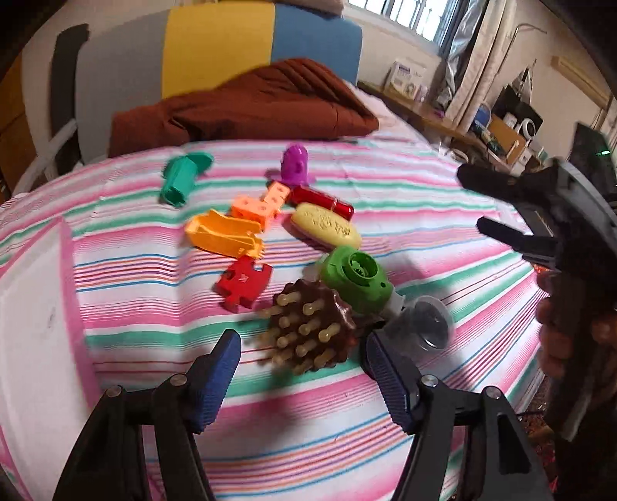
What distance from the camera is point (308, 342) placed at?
0.14 m

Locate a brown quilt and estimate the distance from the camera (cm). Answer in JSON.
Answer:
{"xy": [247, 104], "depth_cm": 30.8}

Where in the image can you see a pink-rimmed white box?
(35, 308)

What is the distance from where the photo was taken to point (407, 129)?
54.5cm

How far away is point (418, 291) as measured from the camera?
0.767 ft

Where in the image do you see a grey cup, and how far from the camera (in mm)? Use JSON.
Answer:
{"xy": [424, 328], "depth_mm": 133}

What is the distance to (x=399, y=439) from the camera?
5.50 inches

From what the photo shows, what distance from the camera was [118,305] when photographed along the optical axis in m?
0.16

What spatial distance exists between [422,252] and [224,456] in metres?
0.29

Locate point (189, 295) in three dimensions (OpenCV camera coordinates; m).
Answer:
(-0.095, 0.022, 0.182)

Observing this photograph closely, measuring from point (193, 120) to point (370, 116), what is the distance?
31.4 centimetres

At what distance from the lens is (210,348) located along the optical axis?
0.16 metres

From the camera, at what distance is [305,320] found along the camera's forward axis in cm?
14.3

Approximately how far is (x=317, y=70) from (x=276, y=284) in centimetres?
49.0

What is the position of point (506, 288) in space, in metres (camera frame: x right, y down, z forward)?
(0.331, 0.032, 0.280)

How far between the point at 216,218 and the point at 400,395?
0.631 ft

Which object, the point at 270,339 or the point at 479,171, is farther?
the point at 270,339

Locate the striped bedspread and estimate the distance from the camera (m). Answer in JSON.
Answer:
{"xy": [386, 185], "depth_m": 0.343}

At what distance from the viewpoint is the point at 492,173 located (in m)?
0.09

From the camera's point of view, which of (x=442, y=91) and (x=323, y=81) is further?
(x=442, y=91)

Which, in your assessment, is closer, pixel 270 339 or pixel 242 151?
pixel 270 339
